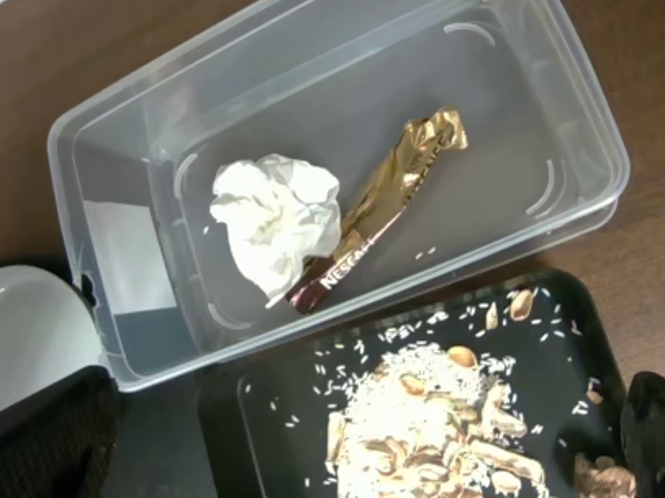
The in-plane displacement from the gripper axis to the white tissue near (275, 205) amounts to 6.2 cm to the left and 7.8 cm down.
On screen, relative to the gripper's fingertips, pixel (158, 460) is lower.
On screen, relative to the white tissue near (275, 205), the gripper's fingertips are lower.
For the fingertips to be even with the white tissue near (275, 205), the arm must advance 25.0 cm.
